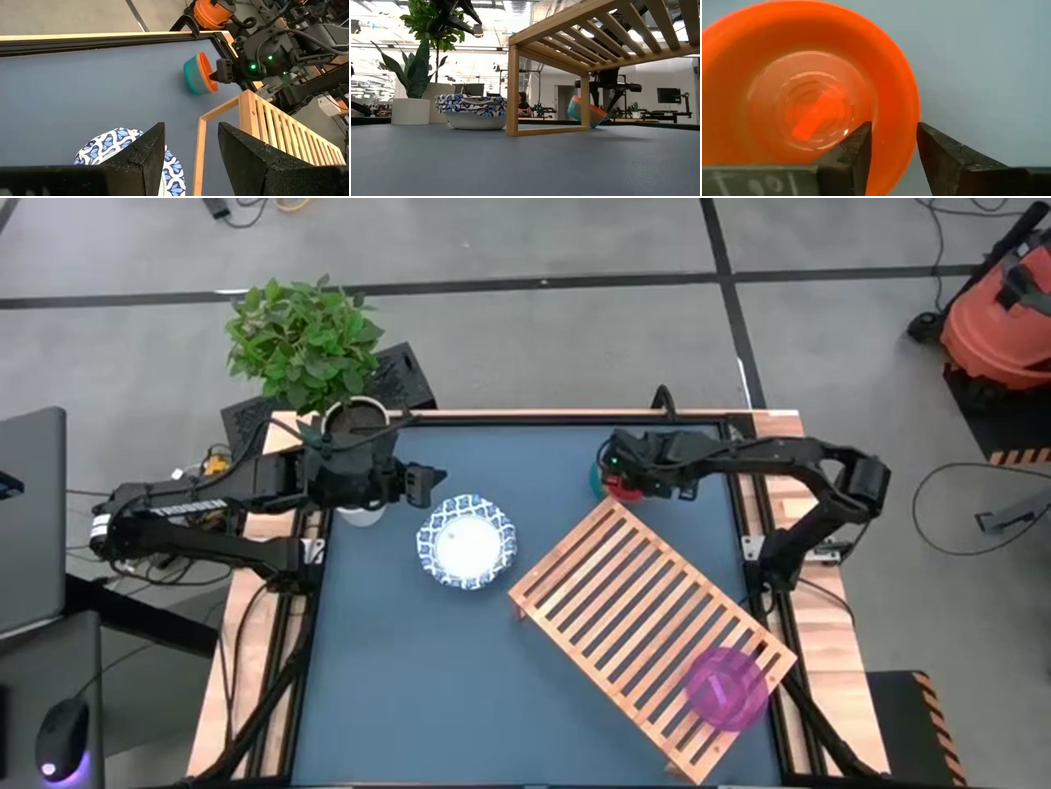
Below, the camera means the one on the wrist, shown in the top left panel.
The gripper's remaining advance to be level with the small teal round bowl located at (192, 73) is 39cm.
